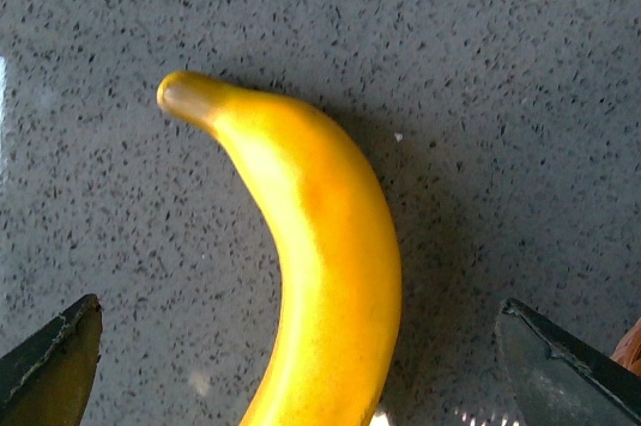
The lateral offset of the banana from the gripper fingertips is 0.8 cm right.
The banana lies ahead of the gripper tips, along the gripper axis, by 5.3 cm.
